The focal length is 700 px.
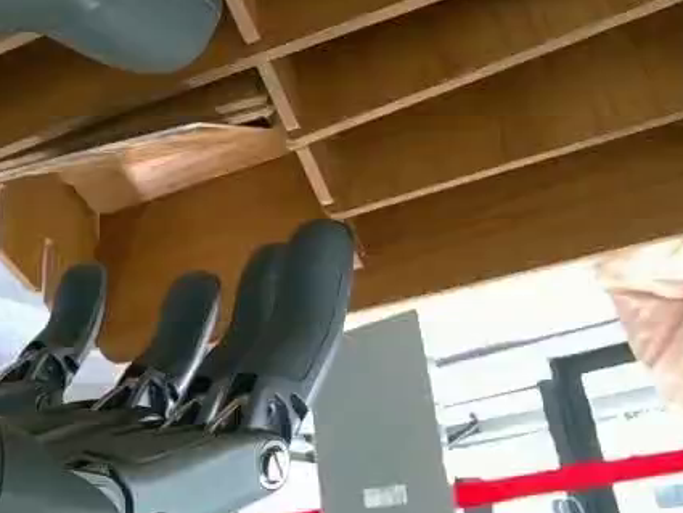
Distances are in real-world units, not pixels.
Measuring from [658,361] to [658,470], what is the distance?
0.369 m

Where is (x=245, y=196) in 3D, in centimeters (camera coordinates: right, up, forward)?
(-3.3, 2.0, 23.6)

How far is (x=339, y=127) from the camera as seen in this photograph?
17.5cm

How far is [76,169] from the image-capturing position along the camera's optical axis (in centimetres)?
23.5

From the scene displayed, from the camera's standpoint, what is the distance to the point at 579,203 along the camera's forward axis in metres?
0.204

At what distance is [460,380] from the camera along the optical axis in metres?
3.492

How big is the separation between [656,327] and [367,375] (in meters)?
0.476

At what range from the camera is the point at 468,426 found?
382.5 cm

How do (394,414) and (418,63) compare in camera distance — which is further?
(394,414)

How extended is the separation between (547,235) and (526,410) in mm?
3696

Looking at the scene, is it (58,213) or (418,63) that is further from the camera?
(58,213)

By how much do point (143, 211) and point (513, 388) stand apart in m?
3.439

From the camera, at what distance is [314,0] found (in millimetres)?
162

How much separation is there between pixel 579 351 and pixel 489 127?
3.387 m

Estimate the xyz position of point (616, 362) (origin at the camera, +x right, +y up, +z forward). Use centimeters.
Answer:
(120.1, -47.8, 334.8)

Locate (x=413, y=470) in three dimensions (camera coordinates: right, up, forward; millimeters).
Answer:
(105, -325, 1079)

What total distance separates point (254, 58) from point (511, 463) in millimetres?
3780

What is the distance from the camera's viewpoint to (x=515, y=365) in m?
3.443

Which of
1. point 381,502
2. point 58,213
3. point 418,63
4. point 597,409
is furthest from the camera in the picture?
point 597,409

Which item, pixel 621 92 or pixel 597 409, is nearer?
pixel 621 92

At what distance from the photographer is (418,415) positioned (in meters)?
1.121

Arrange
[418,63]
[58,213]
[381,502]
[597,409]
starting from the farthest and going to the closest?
1. [597,409]
2. [381,502]
3. [58,213]
4. [418,63]

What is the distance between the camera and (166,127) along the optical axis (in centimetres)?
17.1
